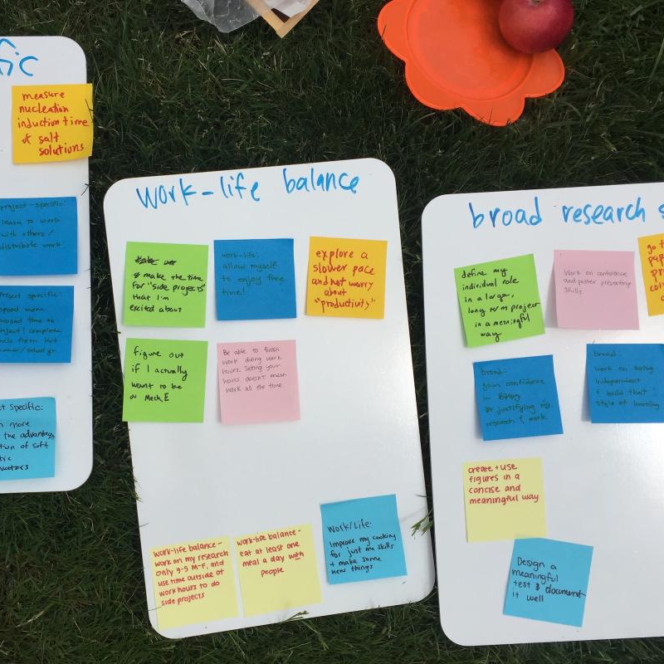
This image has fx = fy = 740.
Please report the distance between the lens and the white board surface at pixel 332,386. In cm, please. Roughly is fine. Approximately 69 centimeters
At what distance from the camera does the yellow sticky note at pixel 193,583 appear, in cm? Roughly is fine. Approximately 69 centimeters
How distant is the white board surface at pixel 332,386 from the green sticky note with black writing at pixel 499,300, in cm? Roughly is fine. Approximately 17 centimeters
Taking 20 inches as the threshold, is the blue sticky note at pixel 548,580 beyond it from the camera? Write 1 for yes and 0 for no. 1
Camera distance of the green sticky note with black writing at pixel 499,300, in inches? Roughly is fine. Approximately 27 inches
